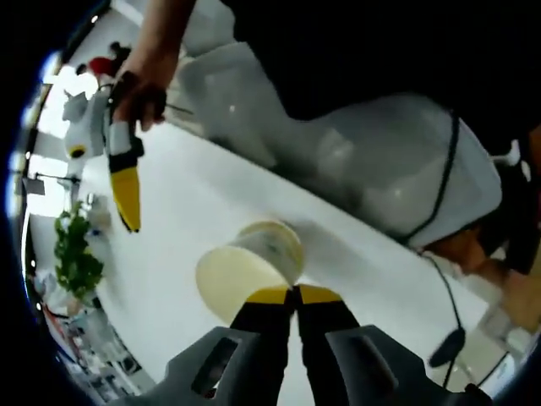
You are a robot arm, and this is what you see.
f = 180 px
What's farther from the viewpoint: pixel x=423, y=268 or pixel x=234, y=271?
Pixel x=423, y=268
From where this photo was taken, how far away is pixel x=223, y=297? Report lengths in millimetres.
Roughly 104 millimeters
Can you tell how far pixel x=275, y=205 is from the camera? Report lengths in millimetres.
Roughly 269 millimeters
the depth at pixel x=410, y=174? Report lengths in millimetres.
Roughly 153 millimeters
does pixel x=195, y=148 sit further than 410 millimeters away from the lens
No
